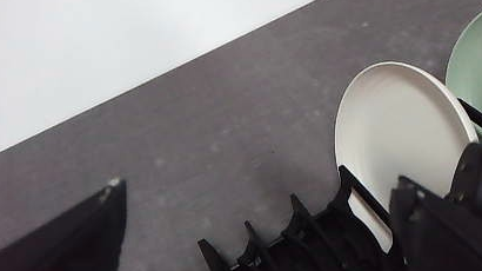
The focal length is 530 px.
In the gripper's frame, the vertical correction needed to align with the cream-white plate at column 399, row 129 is 158 millimetres down.
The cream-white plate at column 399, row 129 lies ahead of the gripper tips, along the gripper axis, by 381 millimetres.
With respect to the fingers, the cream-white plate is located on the right.
